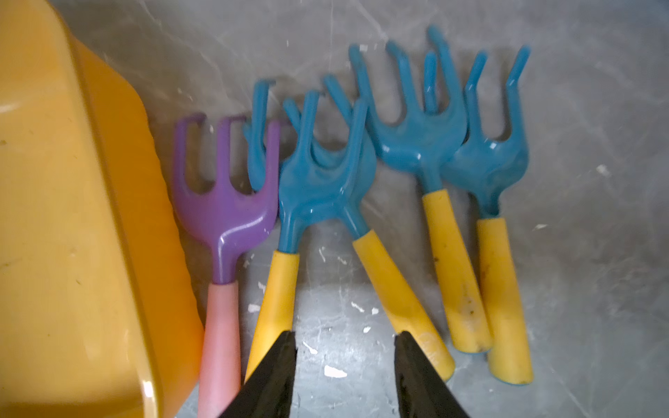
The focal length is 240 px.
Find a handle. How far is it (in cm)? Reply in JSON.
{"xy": [407, 315], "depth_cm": 15.2}
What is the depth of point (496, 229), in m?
0.165
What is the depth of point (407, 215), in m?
0.180
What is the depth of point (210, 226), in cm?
14.9
